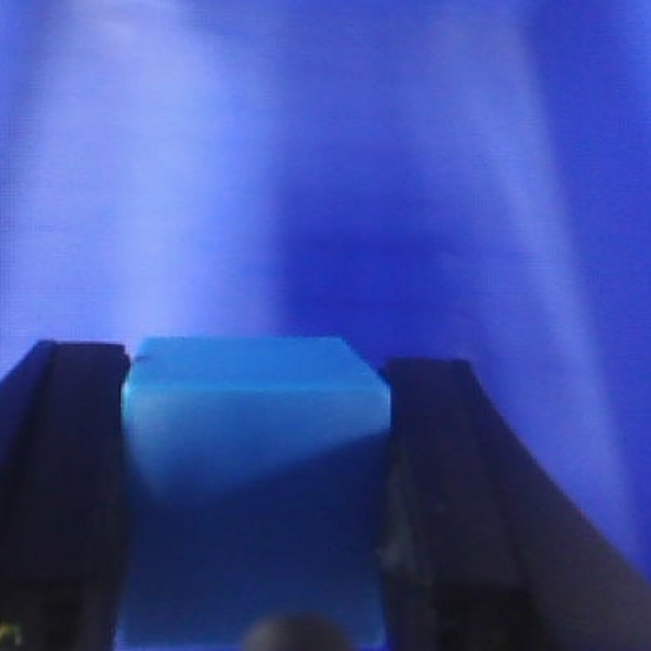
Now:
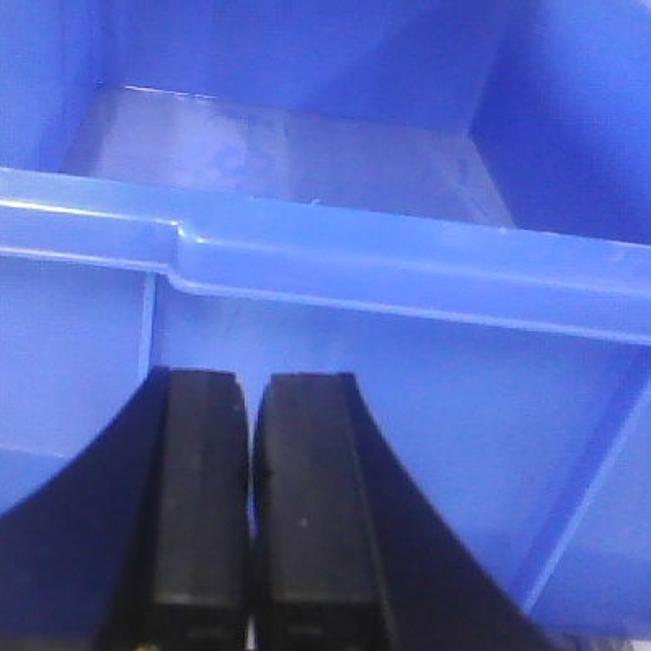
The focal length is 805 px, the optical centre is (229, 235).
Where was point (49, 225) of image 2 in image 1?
out of view
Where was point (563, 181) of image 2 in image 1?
[622, 203]
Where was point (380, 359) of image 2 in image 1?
out of view
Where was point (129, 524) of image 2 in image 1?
on the gripper
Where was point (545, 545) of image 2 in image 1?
out of view
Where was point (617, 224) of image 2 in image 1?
out of view
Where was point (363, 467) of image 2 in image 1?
on the gripper
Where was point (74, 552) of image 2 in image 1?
on the gripper
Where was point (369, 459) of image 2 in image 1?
on the gripper
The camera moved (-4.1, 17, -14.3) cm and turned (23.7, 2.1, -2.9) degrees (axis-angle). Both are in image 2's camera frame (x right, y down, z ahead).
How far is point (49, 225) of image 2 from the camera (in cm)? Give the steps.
Match in image 1: out of view, so can't triangulate
Depth ~ 18.6 cm
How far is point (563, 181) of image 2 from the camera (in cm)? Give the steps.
Match in image 1: (622, 203)
Lens distortion: small
With the camera's turn undone = (622, 203) rotated by (-23.7, -2.1, 2.9) degrees = (607, 570)
Disparity in y = 570 - 181 = 389 px
Pixels from centre = 570 - 235 = 335 px
Depth = (focal length * move down - pixels from centre * move ahead) / disparity = (805 * 17 - 335 * (-14.3)) / 389 = (13685 - (-4790.5)) / 389 = 18475.5 / 389 = 47.5 cm
